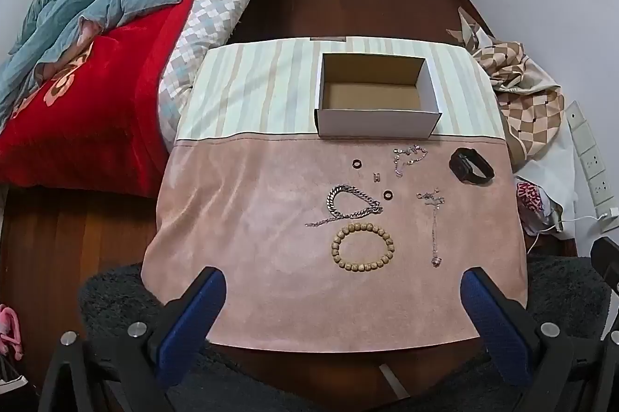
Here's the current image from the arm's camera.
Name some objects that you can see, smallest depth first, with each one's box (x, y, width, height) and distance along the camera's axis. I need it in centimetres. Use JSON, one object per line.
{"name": "silver necklace", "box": [305, 184, 78, 43], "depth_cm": 40.1}
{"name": "black wristband", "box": [449, 148, 46, 37], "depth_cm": 40.2}
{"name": "silver necklace", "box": [417, 188, 28, 80], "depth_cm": 41.1}
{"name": "open cardboard box", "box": [315, 52, 126, 87], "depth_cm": 47.7}
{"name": "brown checkered cloth", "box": [448, 9, 117, 155], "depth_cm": 76.8}

